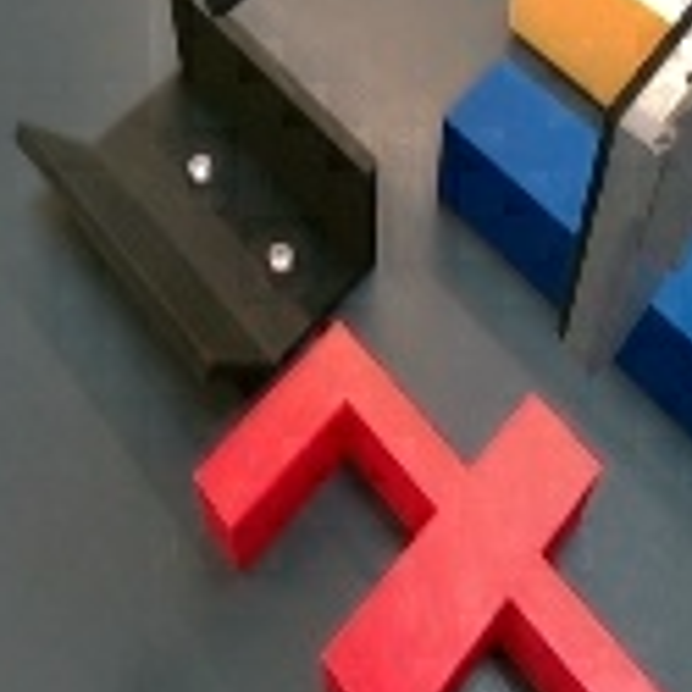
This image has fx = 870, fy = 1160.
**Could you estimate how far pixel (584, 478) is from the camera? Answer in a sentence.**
From the viewpoint of this photo, pixel (584, 478) is 28.5 centimeters away.

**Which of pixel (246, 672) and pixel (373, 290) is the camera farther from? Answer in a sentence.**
Ranking pixel (246, 672) and pixel (373, 290) by depth, the farther comes out as pixel (373, 290).

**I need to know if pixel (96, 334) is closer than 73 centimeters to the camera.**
Yes

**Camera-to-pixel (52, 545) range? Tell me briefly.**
Looking through the camera, pixel (52, 545) is about 30.9 centimeters away.

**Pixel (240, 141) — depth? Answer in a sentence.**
From where the picture was taken, pixel (240, 141) is about 37.8 centimeters away.

